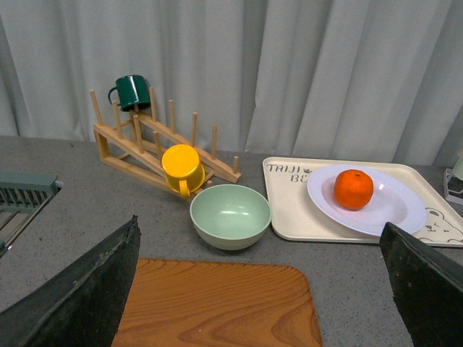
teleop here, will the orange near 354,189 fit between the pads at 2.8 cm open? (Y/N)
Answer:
N.
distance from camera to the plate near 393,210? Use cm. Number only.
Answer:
59.3
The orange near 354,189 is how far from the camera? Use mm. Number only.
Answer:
538
